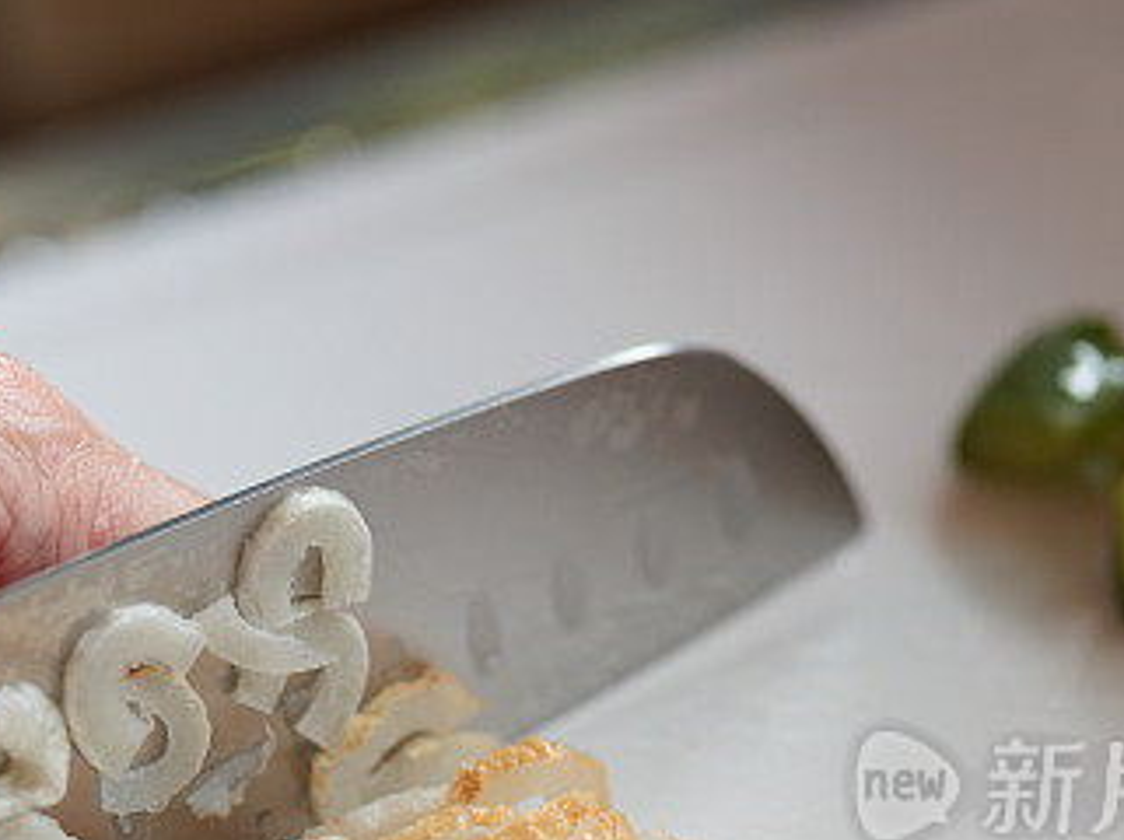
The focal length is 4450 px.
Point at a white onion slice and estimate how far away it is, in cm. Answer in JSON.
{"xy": [138, 705], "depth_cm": 56.6}
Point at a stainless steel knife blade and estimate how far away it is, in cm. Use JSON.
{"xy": [456, 589], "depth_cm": 59.1}
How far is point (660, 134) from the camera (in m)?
0.731
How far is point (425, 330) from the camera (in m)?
0.692
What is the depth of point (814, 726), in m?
0.607
